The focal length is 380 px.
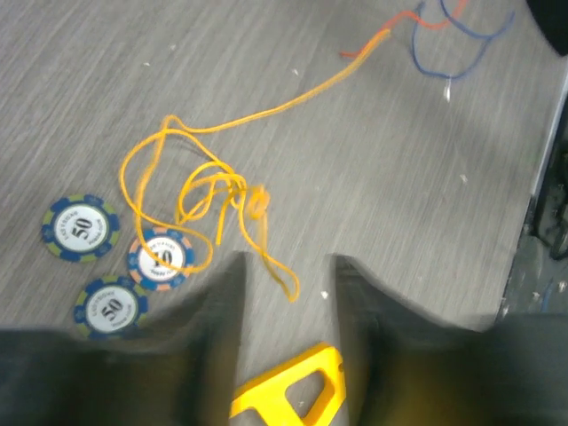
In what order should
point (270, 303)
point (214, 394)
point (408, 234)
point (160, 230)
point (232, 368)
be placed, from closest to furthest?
point (214, 394)
point (232, 368)
point (160, 230)
point (270, 303)
point (408, 234)

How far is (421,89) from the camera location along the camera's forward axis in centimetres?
35.0

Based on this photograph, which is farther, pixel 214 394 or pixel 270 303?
pixel 270 303

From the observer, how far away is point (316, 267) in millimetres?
293

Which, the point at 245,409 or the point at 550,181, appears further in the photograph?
the point at 550,181

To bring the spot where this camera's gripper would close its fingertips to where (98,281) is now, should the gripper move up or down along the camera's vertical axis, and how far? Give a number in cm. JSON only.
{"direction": "down", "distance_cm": 2.2}

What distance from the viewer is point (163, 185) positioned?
253mm

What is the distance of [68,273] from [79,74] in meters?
0.120

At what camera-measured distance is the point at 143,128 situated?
251 millimetres

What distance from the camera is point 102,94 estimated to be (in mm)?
242

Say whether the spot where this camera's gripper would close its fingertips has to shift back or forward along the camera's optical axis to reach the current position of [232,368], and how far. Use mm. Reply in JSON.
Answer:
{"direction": "back", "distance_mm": 39}

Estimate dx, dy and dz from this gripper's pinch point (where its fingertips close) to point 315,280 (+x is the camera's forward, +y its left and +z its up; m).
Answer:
(0.143, -0.020, -0.033)

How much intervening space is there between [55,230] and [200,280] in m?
0.089

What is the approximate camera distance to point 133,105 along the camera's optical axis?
24.9 centimetres

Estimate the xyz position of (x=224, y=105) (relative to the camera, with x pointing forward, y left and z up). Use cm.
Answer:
(27.3, 4.1, 7.6)

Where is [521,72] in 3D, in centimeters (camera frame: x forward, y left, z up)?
(41.3, -26.6, 15.7)

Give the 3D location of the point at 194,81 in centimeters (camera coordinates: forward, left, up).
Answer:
(26.6, 6.1, 9.0)

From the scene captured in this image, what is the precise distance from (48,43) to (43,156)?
68 millimetres

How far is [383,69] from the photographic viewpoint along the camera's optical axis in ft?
1.097

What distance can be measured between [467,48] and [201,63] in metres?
0.276

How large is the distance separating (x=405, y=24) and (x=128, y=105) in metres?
0.257

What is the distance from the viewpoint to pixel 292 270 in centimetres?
28.5

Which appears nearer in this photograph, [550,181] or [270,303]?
[270,303]

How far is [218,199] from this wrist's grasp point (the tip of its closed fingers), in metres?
0.130

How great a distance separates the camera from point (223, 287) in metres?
0.106

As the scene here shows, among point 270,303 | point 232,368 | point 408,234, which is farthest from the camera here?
point 408,234
